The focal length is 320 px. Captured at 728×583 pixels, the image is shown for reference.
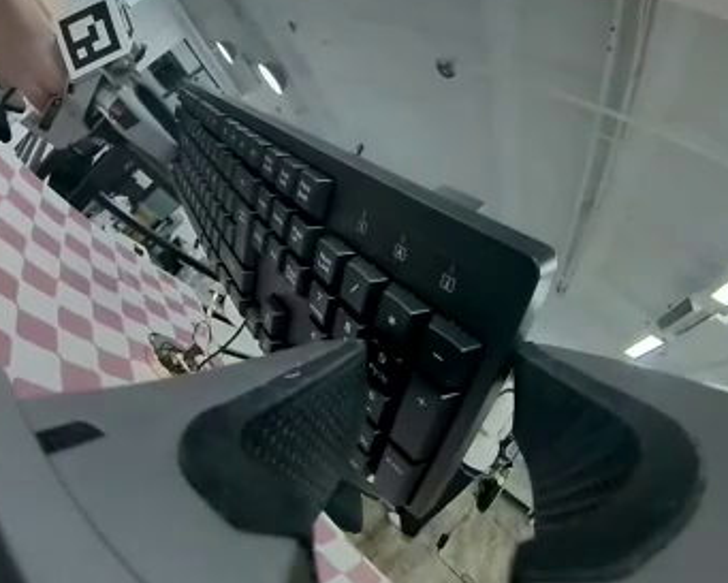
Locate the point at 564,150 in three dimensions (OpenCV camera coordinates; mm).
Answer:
(2006, -1336, 2614)

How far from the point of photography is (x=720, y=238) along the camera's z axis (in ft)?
5.96

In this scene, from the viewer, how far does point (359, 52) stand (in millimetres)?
3726

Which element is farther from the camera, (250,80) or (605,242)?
(250,80)

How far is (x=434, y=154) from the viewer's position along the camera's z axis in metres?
4.82

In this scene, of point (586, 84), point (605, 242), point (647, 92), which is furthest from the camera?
point (605, 242)

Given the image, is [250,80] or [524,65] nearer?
[524,65]

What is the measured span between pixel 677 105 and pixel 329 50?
4.66 meters

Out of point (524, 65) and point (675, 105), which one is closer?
point (675, 105)

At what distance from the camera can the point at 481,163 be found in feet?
13.24

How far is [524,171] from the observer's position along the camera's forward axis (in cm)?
345.3

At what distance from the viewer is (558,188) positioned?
10.457ft

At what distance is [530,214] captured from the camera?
4.13 meters

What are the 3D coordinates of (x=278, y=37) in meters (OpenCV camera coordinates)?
(-1.794, -4.345, 4.694)

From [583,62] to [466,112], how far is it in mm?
1792

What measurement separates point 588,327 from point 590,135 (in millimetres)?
4299

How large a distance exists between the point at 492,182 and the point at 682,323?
306.1cm

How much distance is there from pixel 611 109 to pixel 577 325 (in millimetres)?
4693

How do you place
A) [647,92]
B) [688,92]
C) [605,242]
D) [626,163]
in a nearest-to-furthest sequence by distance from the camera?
[688,92] → [647,92] → [626,163] → [605,242]

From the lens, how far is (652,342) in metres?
3.27

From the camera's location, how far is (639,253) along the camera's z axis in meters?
2.91

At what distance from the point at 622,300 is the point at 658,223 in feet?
6.81

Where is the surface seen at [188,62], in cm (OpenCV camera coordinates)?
(-468.8, -516.9, 651.7)
